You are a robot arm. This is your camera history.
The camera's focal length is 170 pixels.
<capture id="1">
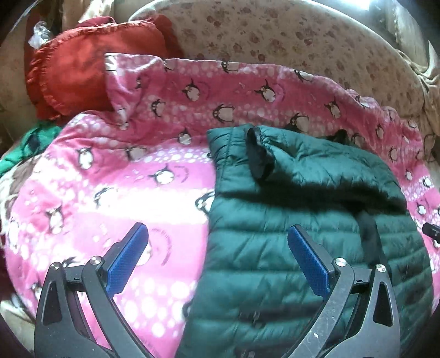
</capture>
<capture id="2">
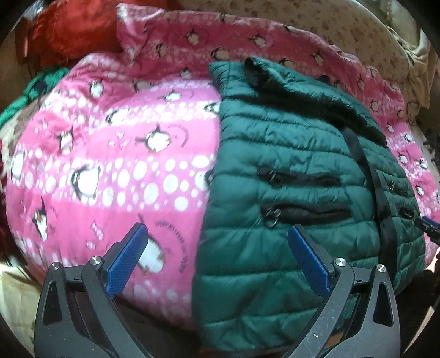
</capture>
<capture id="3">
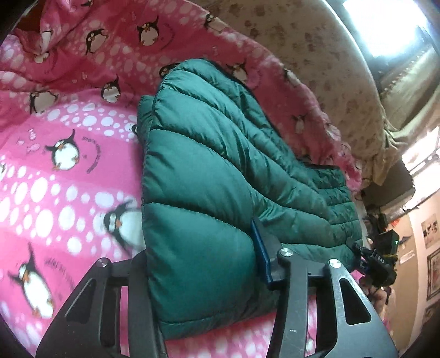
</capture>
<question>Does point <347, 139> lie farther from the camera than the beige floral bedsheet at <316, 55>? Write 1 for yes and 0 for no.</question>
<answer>1</answer>
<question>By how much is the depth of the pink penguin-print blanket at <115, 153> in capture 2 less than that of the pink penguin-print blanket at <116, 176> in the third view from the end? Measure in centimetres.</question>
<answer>8.9 cm</answer>
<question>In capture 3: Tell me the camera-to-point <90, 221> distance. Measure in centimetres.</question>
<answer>11.1 cm</answer>
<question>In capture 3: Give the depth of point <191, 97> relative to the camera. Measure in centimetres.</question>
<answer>10.5 cm</answer>
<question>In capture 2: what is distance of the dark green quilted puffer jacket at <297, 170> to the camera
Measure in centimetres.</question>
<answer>18.0 cm</answer>
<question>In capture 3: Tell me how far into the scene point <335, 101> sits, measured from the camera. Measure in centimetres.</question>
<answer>36.1 cm</answer>
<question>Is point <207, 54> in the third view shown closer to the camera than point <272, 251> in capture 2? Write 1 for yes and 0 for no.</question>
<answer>0</answer>
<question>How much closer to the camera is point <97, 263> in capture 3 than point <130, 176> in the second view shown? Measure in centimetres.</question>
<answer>11.9 cm</answer>
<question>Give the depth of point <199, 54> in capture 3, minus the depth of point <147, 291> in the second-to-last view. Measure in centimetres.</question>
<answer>9.8 cm</answer>
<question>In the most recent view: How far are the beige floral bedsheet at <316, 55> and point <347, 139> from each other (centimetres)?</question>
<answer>33.8 cm</answer>
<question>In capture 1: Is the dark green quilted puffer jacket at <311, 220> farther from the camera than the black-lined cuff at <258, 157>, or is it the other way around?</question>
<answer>the black-lined cuff</answer>
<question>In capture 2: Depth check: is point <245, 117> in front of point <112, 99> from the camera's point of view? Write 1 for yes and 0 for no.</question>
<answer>1</answer>
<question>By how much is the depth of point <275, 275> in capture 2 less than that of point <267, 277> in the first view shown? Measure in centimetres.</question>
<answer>2.1 cm</answer>
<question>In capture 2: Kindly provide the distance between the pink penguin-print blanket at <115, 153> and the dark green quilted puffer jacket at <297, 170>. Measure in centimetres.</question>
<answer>23.2 cm</answer>
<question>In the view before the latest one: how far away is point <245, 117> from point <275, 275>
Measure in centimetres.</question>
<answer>19.0 cm</answer>
